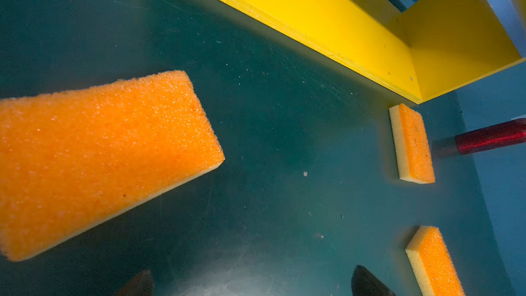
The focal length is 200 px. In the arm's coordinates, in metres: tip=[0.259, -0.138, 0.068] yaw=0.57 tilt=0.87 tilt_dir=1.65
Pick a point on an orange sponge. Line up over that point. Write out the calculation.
Orange sponge: at (76, 155)
Going straight down, the gripper lands at: (209, 256)
Error right in the image: about -0.081 m
Error up in the image: about 0.055 m
Image right, in the arm's axes = (cos(yaw), sin(yaw)) = (cos(0.57), sin(0.57)) = (0.842, 0.540)
Image up, in the arm's axes = (-sin(yaw), cos(yaw)) = (-0.540, 0.842)
Move = error right * image right + error up * image up = -0.081 * (0.842, 0.540) + 0.055 * (-0.540, 0.842) = (-0.098, 0.003) m
New position = tip + move = (0.259, -0.138) + (-0.098, 0.003) = (0.161, -0.135) m
Length of the move = sqrt((-0.098)^2 + 0.003^2) = 0.098 m
Lined up to begin with (within 0.02 m)? 0.098 >= 0.02, so no
